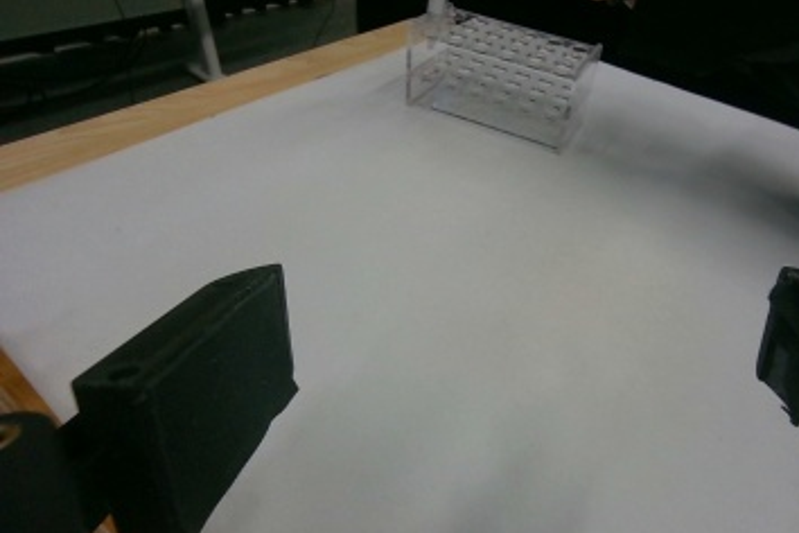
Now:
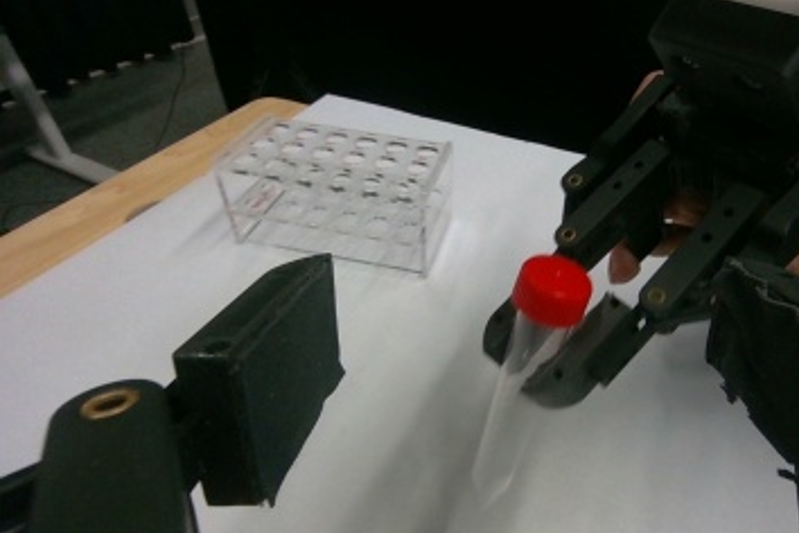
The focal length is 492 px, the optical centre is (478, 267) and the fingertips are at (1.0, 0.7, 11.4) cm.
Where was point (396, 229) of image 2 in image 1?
[544, 105]
